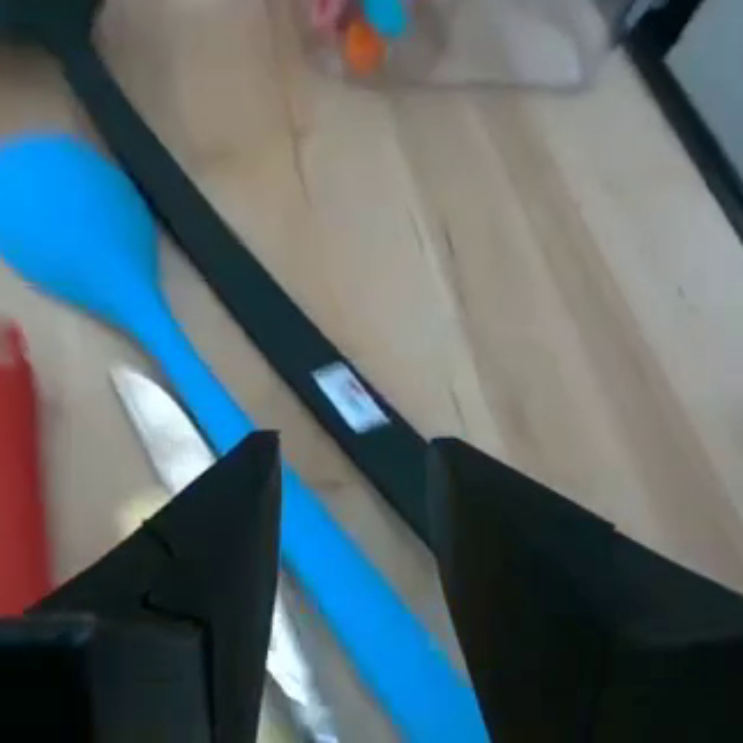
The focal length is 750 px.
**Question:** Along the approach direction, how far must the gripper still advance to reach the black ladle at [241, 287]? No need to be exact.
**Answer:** It's 16cm.

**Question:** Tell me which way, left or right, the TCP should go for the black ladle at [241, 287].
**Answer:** For the black ladle at [241, 287], it's left.

